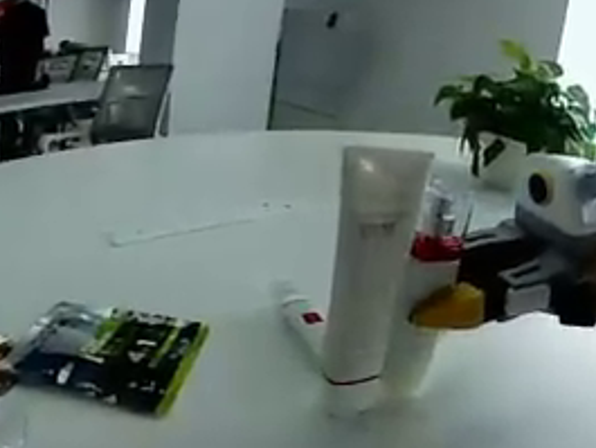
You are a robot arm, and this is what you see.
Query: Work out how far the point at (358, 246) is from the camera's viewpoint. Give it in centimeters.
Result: 26.5 cm from the camera.
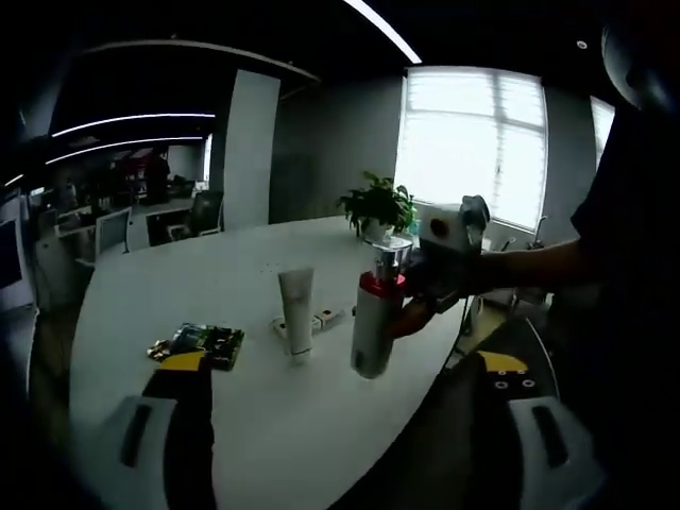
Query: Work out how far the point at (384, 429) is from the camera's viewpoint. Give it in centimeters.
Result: 24.8 cm from the camera.
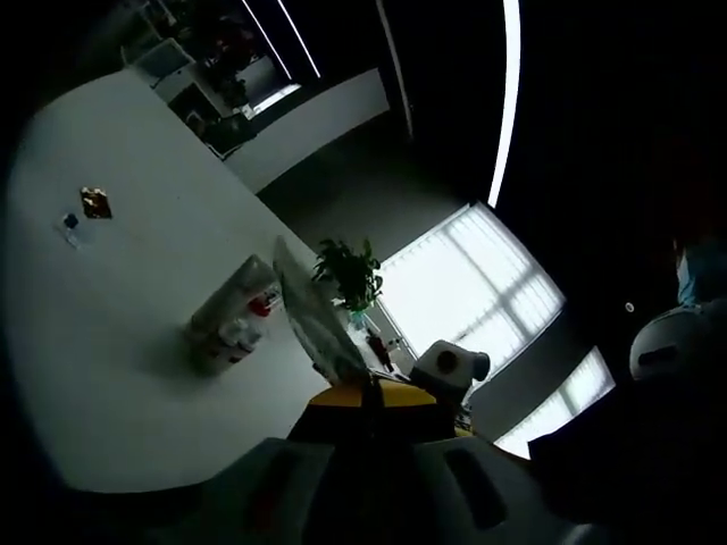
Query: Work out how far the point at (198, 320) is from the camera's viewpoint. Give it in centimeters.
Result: 27.9 cm from the camera.
